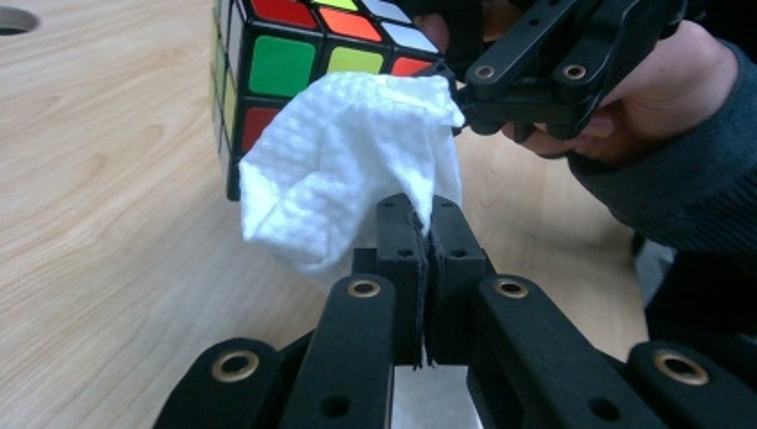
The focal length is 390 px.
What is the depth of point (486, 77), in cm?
10.3
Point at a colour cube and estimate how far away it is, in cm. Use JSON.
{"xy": [284, 40], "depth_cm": 9.1}
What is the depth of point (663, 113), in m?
0.159
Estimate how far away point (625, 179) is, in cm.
18.8
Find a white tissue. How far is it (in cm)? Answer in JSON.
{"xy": [356, 145], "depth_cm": 9.1}
